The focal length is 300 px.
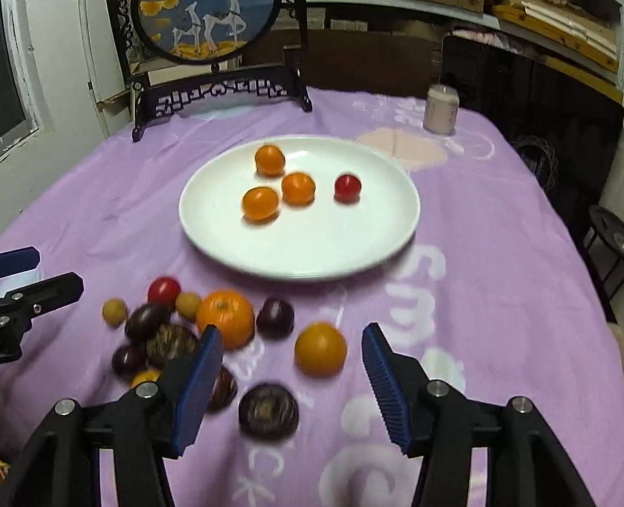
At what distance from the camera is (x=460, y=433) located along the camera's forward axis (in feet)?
0.189

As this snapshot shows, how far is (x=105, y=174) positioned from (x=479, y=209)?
1.899 feet

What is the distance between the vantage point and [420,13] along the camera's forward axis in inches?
36.11

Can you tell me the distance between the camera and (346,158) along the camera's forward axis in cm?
39.2

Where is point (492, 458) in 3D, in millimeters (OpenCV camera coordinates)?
(51, 56, 58)

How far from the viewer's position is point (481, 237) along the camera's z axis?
30.5 cm

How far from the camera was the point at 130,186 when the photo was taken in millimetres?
384

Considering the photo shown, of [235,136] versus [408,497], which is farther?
[235,136]

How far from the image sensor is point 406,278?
0.269 metres

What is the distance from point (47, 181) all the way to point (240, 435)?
4.822 ft

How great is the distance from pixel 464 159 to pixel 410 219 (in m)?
0.250

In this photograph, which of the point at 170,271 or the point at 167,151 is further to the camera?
the point at 167,151

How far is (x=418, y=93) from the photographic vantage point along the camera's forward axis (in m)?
1.085

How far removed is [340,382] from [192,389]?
14.5 centimetres

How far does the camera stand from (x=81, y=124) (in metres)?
1.065

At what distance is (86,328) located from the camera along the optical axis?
0.218 meters

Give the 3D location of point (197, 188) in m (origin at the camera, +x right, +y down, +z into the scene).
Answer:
(-0.131, -0.076, 0.327)

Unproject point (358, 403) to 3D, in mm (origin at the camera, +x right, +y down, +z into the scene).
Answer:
(33, 103, 190)

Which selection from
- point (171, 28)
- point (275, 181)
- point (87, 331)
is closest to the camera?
point (87, 331)

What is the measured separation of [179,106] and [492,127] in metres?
0.711

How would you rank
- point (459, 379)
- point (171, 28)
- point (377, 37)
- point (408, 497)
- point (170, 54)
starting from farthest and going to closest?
point (377, 37)
point (170, 54)
point (171, 28)
point (459, 379)
point (408, 497)

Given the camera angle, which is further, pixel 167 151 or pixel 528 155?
pixel 528 155

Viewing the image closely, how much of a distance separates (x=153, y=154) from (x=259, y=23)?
0.349m
